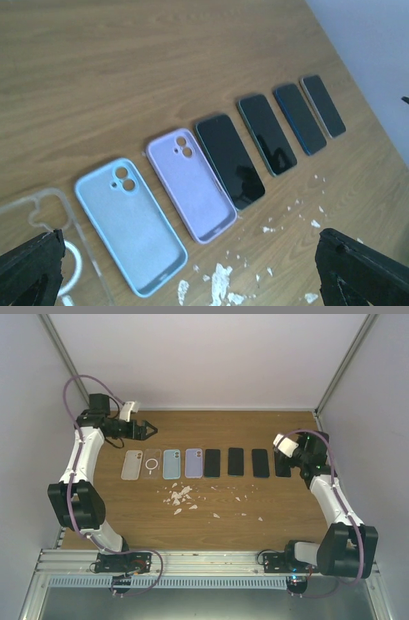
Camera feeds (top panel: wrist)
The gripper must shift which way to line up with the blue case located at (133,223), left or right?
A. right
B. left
B
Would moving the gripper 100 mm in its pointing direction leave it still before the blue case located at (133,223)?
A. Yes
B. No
A
